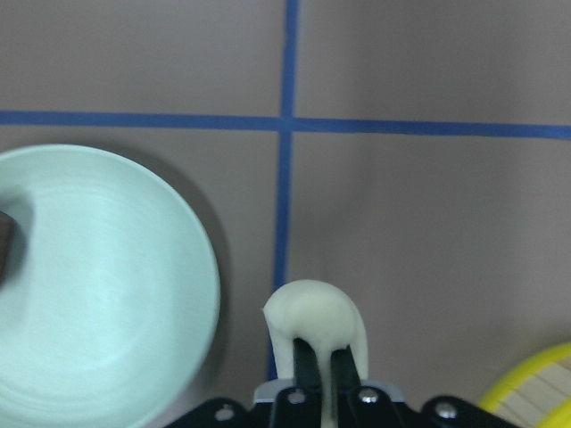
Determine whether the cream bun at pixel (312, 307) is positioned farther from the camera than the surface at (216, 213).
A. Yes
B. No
B.
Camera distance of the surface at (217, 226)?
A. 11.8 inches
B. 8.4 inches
A.
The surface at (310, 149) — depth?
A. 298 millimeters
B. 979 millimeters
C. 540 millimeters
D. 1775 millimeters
A.
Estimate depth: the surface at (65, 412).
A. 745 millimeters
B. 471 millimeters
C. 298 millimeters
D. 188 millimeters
C.
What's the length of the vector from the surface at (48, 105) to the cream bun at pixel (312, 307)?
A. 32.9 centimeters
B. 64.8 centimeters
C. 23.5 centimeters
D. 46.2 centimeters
C.
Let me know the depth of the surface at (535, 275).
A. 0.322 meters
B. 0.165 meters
A.
